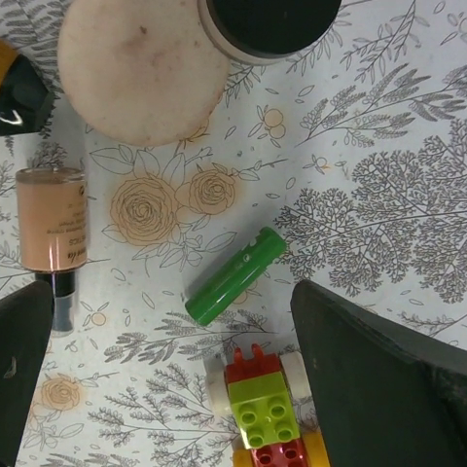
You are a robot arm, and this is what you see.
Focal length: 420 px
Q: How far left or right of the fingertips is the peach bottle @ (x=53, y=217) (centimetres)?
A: Left: 6.1 cm.
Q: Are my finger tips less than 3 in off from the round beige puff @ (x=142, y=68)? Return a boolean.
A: False
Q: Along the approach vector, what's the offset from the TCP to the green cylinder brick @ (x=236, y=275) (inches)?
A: 2.2 in.
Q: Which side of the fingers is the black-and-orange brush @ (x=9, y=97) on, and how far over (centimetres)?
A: Left: 8.2 cm.
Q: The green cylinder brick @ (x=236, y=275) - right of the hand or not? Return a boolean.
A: True
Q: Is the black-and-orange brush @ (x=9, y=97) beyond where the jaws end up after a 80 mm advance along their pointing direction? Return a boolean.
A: True
